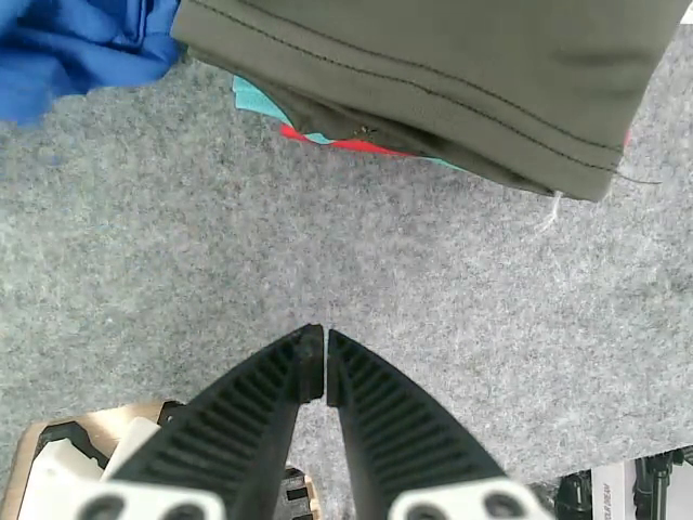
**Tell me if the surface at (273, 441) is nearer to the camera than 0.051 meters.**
No

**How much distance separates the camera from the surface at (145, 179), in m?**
0.206 meters

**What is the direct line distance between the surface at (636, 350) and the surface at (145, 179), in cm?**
25.6 centimeters

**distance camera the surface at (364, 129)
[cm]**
16.6 centimeters

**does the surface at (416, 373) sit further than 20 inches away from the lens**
No

